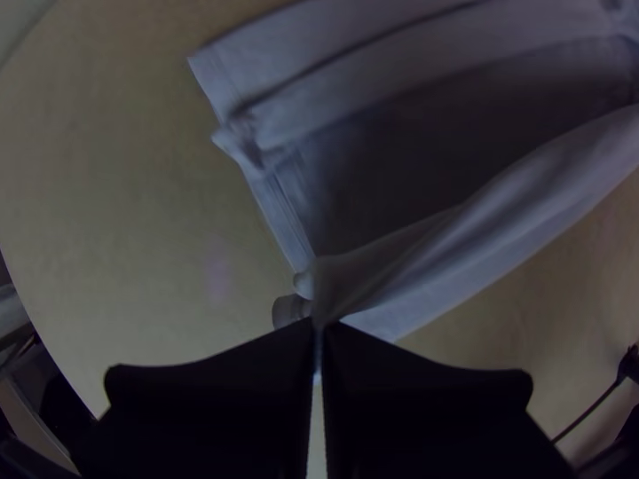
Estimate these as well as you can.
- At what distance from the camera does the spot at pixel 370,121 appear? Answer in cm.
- roughly 18.8 centimetres
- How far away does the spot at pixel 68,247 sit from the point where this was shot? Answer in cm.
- roughly 20.6 centimetres
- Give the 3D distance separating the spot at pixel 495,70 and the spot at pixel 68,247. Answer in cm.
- roughly 38.3 centimetres
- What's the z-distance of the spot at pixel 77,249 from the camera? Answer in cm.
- roughly 20.6 centimetres
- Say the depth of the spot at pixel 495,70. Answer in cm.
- roughly 17.9 centimetres
